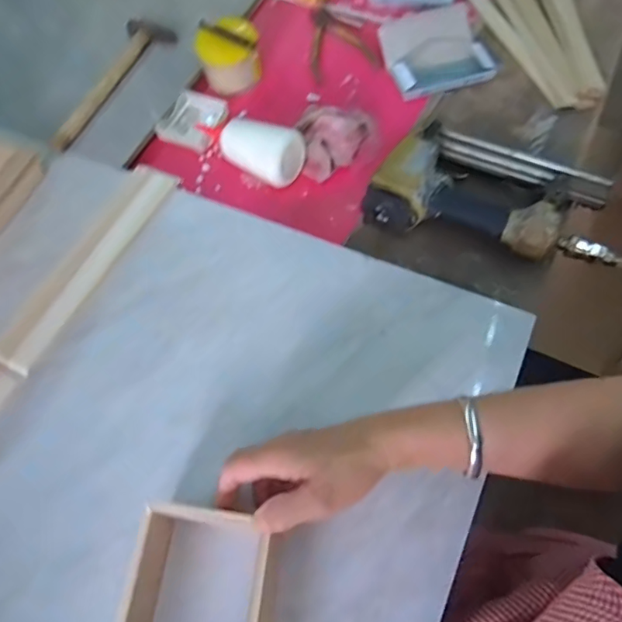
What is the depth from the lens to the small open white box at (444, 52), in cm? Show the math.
Edges: (386, 69), (482, 44)
Actual span across the line of sight ≈ 13.4 cm
Span in the image = √((482 − 386)² + (69 − 44)²) = 99 px
Focal length ≈ 510 px
Depth = focal length × actual span ÷ span in the image = 510 × 13.4 ÷ 99 = 69.0 cm
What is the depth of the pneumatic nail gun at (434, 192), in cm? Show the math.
Edges: (361, 204), (621, 257)
Actual span across the line of sight ≈ 28.8 cm
Span in the image = √((621 − 361)² + (257 − 204)²) = 265 px
Depth = focal length × actual span ÷ span in the image = 510 × 28.8 ÷ 265 = 55.4 cm
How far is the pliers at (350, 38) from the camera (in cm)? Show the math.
Edges: (320, 6), (319, 83)
Actual span across the line of sight ≈ 11.1 cm
Span in the image = √((320 − 319)² + (83 − 6)²) = 77 px
Depth = focal length × actual span ÷ span in the image = 510 × 11.1 ÷ 77 = 73.5 cm
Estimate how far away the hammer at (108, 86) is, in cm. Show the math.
Edges: (50, 143), (168, 27)
Actual span across the line of sight ≈ 22.4 cm
Span in the image = √((168 − 50)² + (143 − 27)²) = 165 px
Depth = focal length × actual span ÷ span in the image = 510 × 22.4 ÷ 165 = 69.2 cm
